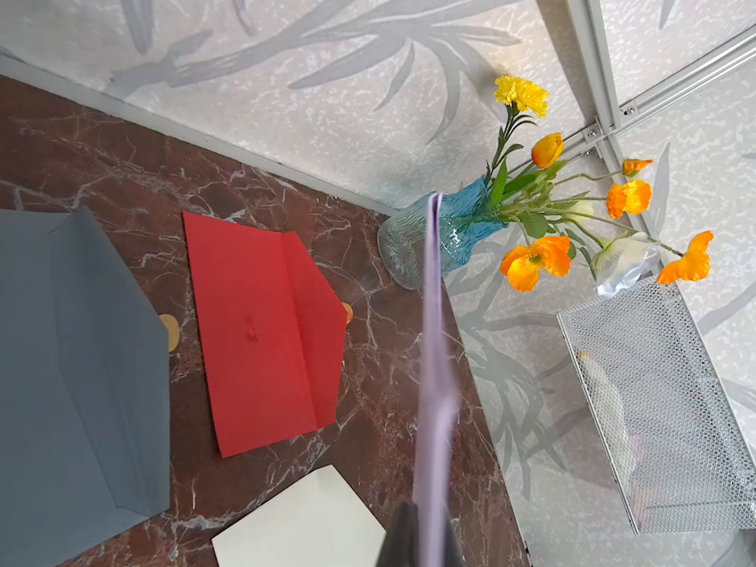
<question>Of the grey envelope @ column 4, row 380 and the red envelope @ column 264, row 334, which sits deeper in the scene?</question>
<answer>red envelope</answer>
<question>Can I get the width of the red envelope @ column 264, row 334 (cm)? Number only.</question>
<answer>15.1</answer>
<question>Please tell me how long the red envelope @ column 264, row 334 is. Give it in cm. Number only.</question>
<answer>21.9</answer>
